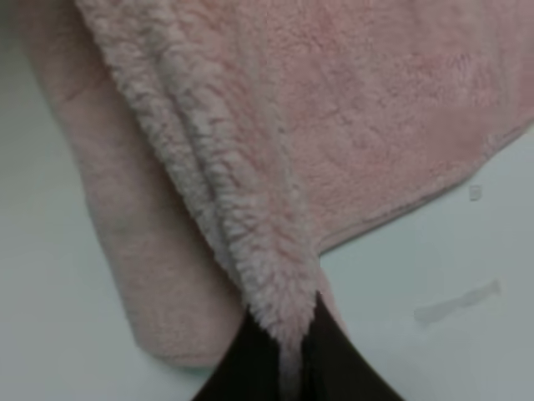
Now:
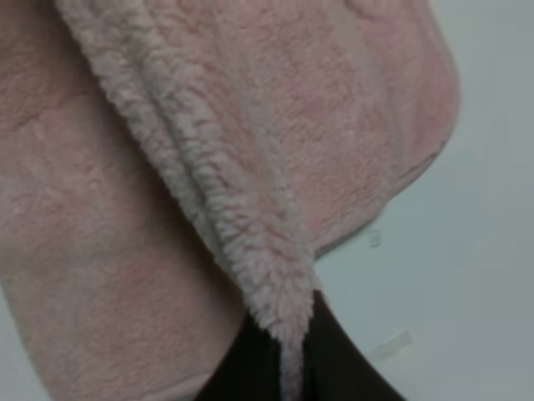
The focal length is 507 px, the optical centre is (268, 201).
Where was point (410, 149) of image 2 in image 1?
[516, 109]
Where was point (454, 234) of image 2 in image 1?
out of view
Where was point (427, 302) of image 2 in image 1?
[518, 254]
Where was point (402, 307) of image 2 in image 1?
[494, 258]
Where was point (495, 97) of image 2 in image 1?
out of view
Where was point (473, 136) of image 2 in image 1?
out of view
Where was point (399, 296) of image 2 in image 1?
[491, 248]
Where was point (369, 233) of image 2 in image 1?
[468, 187]
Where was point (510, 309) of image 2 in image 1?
out of view
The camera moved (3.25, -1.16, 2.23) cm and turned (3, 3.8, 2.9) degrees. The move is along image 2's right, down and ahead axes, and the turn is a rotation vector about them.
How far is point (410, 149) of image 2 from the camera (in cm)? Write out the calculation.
In image 1: (516, 109)
Lens distortion: small
With the camera's turn undone = (516, 109) rotated by (-3, -3.8, -2.9) degrees = (470, 127)
Shift in x = 470 - 410 = 60 px
Pixels from centre = 470 - 268 = 202 px
Depth = (focal length × move right - pixels from centre × move ahead) / shift = (507 × 3.25 - 202 × 2.23) / 60 = (1647.75 - 450.46) / 60 = 1197.29 / 60 = 20.0 cm
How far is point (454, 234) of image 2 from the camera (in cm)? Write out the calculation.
In image 1: out of view, so can't triangulate
Estimated depth ≈ 22.2 cm
